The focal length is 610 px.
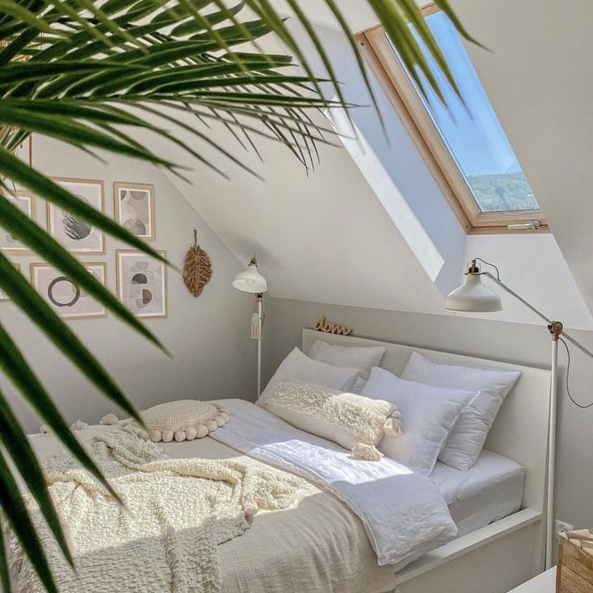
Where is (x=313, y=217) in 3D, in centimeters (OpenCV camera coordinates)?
(10, -46, 352)

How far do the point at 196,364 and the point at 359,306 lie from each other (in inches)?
53.6

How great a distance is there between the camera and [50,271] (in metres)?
3.93

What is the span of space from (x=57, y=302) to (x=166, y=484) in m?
1.86

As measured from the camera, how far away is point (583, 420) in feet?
9.05

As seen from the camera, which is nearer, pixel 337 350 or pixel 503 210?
pixel 503 210

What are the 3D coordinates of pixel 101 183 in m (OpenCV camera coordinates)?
(-1.31, -0.76, 4.05)

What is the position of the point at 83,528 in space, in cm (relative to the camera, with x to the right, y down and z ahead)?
(-76, 83, 216)

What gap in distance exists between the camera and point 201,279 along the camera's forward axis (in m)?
4.47

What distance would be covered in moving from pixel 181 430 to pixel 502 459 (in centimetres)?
166

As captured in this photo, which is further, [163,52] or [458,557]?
[458,557]

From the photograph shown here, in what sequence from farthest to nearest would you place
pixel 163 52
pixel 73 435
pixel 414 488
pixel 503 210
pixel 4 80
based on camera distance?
pixel 503 210 > pixel 414 488 > pixel 163 52 > pixel 4 80 > pixel 73 435

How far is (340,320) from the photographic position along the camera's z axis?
13.8ft

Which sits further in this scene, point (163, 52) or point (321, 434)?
point (321, 434)

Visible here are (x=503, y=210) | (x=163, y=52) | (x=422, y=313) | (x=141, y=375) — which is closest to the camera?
(x=163, y=52)

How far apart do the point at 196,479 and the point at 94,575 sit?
79 centimetres

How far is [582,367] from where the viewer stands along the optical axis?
2748mm

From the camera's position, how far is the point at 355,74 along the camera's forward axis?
9.10ft

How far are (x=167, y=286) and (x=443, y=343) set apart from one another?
2013 mm

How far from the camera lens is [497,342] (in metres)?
3.17

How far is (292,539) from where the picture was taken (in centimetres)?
217

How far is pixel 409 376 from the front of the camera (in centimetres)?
336

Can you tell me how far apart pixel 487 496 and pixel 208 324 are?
8.14 ft
